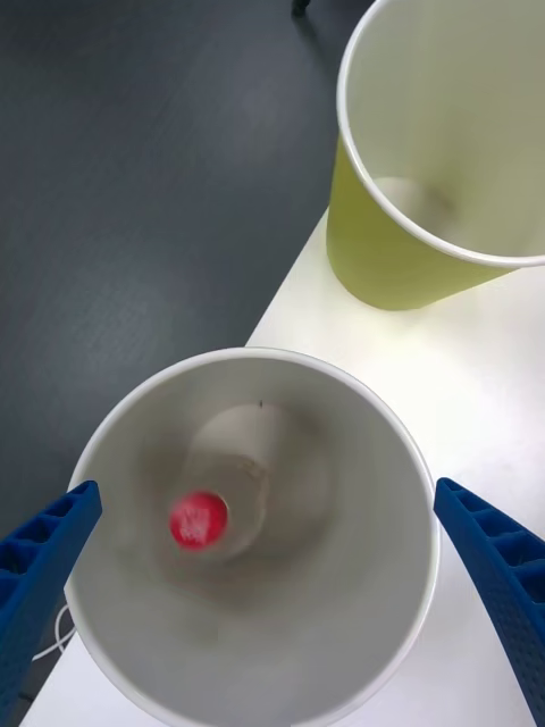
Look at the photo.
### checking depth order, the spot at <460, 595> or the spot at <105, 328> nearer the camera?
Between the spot at <460, 595> and the spot at <105, 328>, the one that comes first in depth is the spot at <460, 595>.

### checking depth order, the spot at <128, 234> or the spot at <425, 541> nearer the camera?
Between the spot at <128, 234> and the spot at <425, 541>, the one that comes first in depth is the spot at <425, 541>.

### checking depth order, the spot at <317, 690> or the spot at <315, 58> nearer the camera?
Between the spot at <317, 690> and the spot at <315, 58>, the one that comes first in depth is the spot at <317, 690>.

### Where along the depth axis is the spot at <137, 283>, counting from the camera?
Measured from the camera, the spot at <137, 283> is 4.1 feet away.

### In three-dimensional space, how far apart are the spot at <460, 595> and the spot at <105, 328>?
The Euclidean distance from the spot at <460, 595> to the spot at <105, 328> measures 3.5 feet.

### Based on this photo, what's the distance between the spot at <128, 234> and the spot at <137, 283>?
The distance of the spot at <128, 234> from the spot at <137, 283> is about 0.5 feet.

### How long would a straight line from the spot at <425, 541> to the spot at <315, 58> be?
The spot at <315, 58> lies at a distance from the spot at <425, 541> of about 4.8 feet.

